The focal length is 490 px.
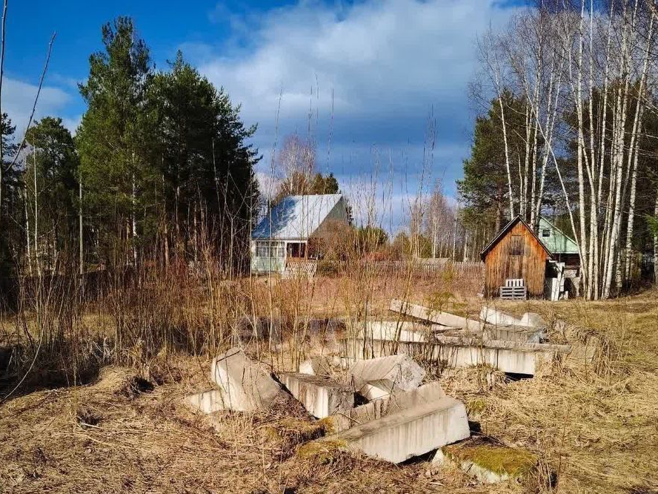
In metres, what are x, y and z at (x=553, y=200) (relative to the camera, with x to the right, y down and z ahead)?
(9.89, -2.04, 22.04)

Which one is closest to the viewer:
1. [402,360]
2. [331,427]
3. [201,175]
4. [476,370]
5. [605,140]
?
[331,427]

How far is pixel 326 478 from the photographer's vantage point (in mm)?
3153

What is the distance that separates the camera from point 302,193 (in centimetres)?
517

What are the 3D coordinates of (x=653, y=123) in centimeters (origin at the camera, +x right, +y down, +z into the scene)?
(1052, -401, 1641)

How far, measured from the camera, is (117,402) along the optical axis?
4.69 m

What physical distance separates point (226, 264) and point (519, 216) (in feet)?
34.9

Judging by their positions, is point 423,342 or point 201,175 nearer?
point 423,342

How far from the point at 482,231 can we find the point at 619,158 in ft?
42.8

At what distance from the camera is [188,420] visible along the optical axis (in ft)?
14.1

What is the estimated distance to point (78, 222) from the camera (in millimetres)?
17227

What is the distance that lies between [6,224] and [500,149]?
18986mm

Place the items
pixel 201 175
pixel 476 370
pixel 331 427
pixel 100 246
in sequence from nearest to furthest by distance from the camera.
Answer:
pixel 331 427, pixel 476 370, pixel 100 246, pixel 201 175

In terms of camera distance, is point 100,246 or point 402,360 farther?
point 100,246

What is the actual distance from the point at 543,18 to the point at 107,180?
1465cm

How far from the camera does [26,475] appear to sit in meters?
3.08

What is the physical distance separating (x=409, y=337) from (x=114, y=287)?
3.89 metres

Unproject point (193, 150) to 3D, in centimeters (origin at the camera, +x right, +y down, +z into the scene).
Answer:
(-518, -367, 1824)

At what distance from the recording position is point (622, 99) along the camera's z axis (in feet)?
43.9

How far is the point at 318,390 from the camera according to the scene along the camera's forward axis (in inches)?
162

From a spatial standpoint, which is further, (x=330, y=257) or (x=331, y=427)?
(x=330, y=257)

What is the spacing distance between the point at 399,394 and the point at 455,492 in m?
1.07

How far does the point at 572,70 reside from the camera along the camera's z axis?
14418 millimetres
